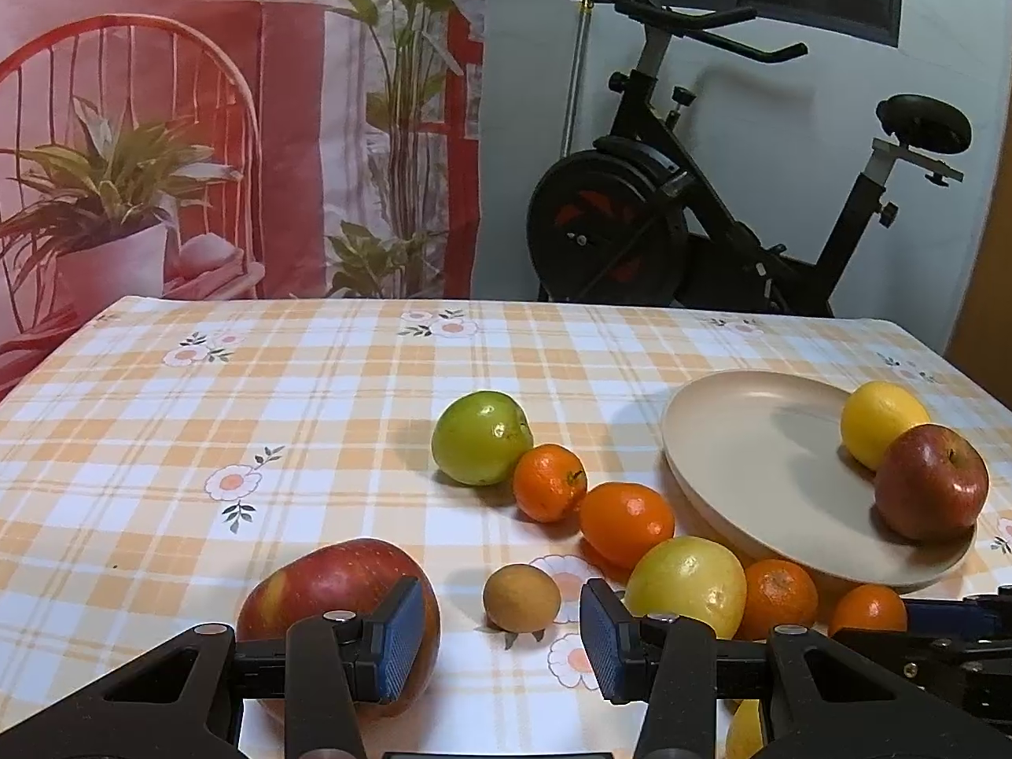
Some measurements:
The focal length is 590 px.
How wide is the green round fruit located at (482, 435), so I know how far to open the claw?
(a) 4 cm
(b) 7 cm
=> (a)
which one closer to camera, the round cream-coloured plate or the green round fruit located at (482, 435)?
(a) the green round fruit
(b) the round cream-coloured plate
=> (a)
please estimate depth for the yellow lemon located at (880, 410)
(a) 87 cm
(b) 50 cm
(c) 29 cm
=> (c)
